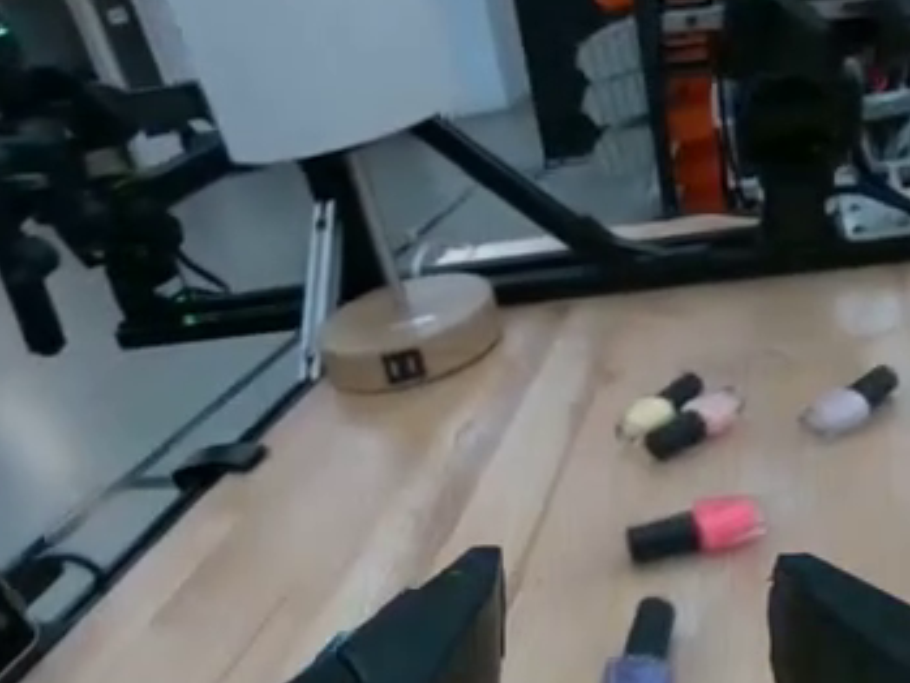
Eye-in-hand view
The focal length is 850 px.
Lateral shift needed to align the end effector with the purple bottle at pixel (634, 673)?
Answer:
right: 1.9 centimeters
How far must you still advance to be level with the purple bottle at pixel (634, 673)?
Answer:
15.4 centimeters
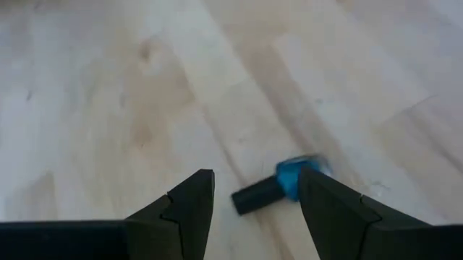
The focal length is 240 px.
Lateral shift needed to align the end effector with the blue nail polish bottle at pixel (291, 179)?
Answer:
right: 2.5 centimeters
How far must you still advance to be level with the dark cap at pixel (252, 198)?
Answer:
2.8 centimeters
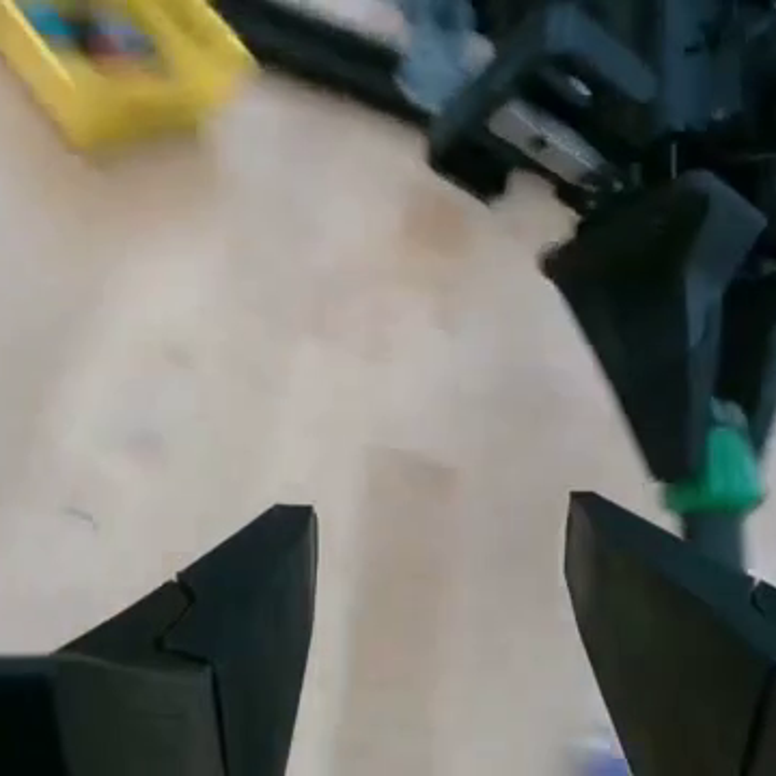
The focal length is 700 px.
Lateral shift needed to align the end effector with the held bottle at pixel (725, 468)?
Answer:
right: 7.9 centimeters
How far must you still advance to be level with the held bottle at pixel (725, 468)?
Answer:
6.5 centimeters
